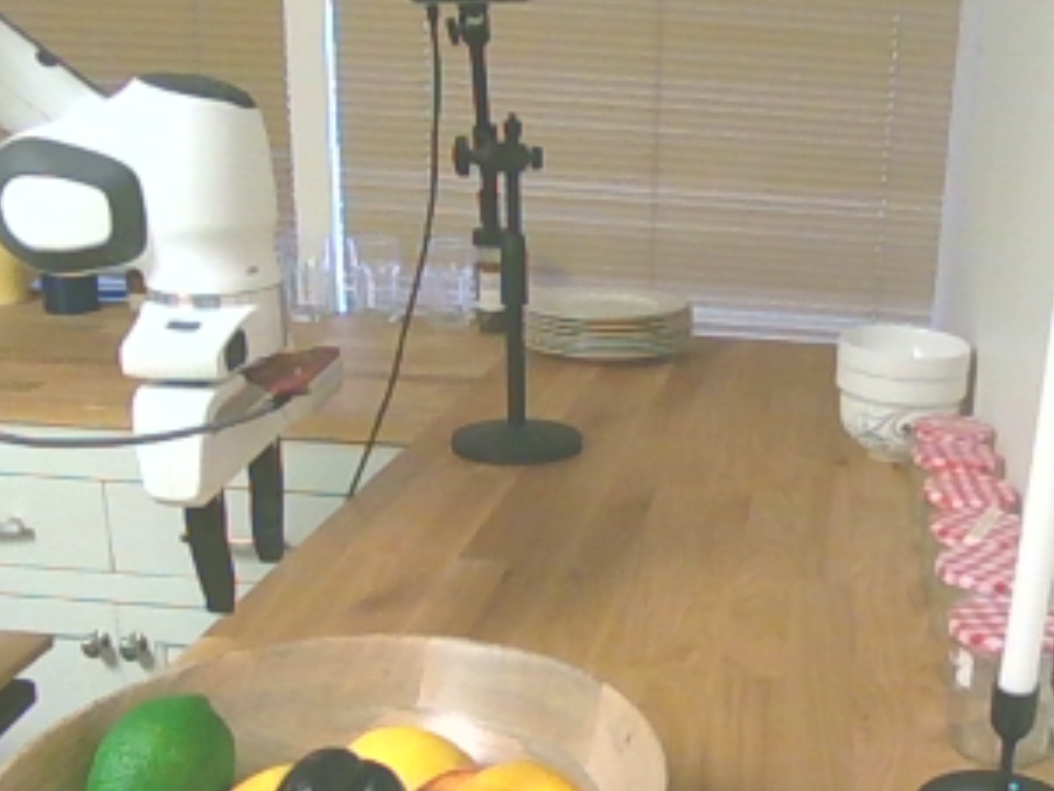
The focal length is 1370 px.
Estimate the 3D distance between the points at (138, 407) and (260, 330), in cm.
9.3
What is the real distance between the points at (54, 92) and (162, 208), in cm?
17.4
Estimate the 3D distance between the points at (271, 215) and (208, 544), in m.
0.222
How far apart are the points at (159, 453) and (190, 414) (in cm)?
3.2
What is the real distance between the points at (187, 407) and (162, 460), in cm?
3.7
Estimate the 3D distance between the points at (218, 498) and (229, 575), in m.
0.058
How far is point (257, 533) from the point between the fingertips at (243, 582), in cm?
4.6
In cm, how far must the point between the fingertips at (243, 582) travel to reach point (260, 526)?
4.9
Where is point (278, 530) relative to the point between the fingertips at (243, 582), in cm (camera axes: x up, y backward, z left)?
3.7, -3.1, -1.5
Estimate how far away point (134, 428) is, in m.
0.849
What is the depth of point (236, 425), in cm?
91.5
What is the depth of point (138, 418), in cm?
84.8
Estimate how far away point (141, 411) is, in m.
0.847
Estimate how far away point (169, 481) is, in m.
0.856
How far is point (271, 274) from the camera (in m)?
0.899
